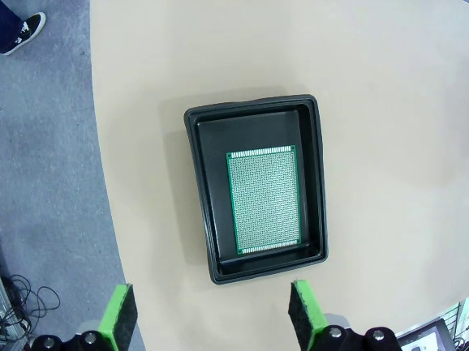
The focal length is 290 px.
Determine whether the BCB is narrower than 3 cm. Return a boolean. false
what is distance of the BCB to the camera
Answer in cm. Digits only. 32.7
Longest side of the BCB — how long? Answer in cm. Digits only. 11.7
